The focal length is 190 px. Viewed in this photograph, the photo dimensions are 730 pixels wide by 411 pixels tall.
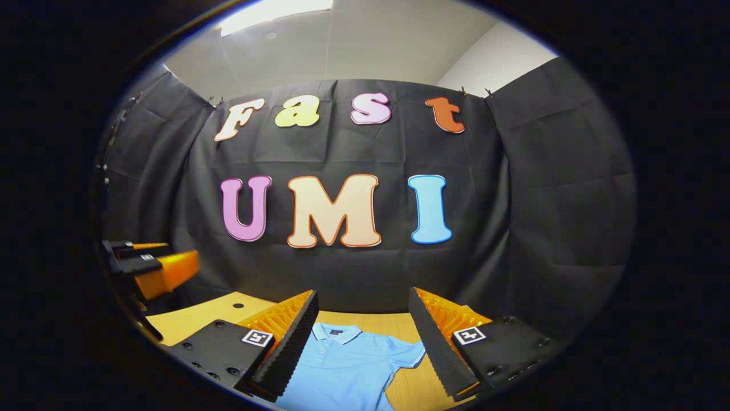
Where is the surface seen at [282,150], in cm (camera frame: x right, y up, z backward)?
(-34.5, 28.0, -67.0)

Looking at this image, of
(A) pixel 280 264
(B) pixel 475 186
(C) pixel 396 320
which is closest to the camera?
(C) pixel 396 320

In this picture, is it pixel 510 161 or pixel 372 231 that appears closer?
pixel 372 231

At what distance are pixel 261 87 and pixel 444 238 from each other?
3.10 meters

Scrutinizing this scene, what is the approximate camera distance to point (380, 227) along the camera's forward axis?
2.231 feet

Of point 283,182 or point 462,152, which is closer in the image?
point 283,182

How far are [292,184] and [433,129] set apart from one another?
72.8 cm

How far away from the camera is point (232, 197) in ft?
1.89

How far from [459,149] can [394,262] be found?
0.68 metres

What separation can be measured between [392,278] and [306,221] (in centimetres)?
41.1

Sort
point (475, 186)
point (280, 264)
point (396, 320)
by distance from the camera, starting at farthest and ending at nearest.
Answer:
point (475, 186) → point (280, 264) → point (396, 320)

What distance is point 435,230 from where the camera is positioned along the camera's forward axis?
675mm

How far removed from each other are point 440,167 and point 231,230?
941 millimetres

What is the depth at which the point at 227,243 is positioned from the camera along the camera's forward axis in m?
0.60

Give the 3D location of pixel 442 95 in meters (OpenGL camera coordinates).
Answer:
(0.506, 0.845, -0.880)

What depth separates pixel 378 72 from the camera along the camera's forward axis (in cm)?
197.7

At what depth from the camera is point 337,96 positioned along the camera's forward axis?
80.8 centimetres

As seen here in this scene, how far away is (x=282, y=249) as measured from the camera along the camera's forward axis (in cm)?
64.1

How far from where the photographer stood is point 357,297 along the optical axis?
64.9 cm

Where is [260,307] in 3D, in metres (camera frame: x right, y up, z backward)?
(-0.438, -0.466, -0.567)

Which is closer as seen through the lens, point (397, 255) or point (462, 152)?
point (397, 255)

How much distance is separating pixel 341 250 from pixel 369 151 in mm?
476

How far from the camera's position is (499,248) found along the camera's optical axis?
693mm
